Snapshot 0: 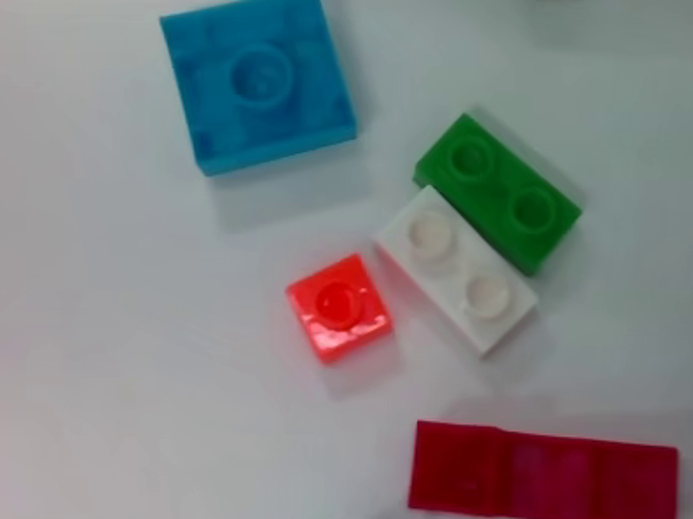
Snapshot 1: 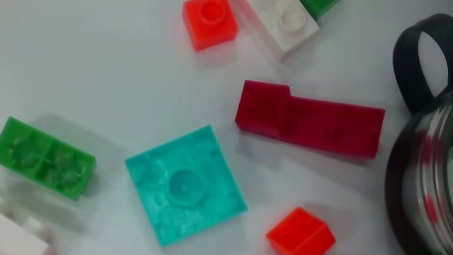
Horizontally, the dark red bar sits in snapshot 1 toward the right.
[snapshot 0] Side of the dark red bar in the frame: right.
